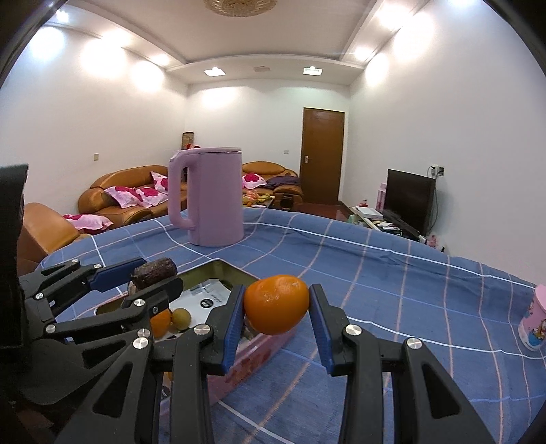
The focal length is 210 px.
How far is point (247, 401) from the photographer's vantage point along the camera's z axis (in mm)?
143

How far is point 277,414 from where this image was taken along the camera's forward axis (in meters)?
0.131

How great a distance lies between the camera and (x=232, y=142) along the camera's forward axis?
13.258 feet

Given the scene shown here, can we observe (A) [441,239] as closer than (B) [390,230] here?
Yes

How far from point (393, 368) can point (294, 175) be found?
13.272 feet

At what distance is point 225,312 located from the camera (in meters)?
0.092

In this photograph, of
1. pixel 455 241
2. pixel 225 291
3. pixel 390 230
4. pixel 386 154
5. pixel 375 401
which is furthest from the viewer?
pixel 386 154

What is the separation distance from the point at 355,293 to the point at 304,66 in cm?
410.6

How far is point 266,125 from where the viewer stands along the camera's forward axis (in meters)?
3.905

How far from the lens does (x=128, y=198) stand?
185.1 cm

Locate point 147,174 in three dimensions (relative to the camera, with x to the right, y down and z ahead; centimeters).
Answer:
(-192.9, -92.0, 264.4)

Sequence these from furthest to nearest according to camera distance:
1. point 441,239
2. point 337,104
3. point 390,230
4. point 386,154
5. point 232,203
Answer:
point 337,104 > point 386,154 > point 390,230 > point 441,239 > point 232,203

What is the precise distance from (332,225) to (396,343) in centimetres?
38.2

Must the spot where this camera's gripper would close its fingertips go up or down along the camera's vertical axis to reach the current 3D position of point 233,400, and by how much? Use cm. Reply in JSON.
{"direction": "down", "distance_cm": 11.2}

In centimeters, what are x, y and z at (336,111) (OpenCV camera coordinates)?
(128.8, -259.1, 372.1)

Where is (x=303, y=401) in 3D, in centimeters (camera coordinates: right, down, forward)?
(2.6, 15.0, 14.5)

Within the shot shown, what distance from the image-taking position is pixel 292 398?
0.485ft

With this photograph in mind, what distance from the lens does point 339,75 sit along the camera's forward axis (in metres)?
3.032

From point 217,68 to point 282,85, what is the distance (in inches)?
55.54

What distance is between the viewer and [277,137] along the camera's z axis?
398.1 cm

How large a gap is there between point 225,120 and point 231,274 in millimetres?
4482

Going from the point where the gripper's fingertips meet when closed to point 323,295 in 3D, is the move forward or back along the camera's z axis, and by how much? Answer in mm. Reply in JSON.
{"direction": "back", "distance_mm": 25}

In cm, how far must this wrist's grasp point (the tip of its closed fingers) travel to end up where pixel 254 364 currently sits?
10.0

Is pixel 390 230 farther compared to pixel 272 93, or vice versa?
pixel 272 93

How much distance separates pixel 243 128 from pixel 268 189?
1666 millimetres

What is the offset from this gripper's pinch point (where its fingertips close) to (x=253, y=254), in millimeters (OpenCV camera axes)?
(-44, 3, 287)
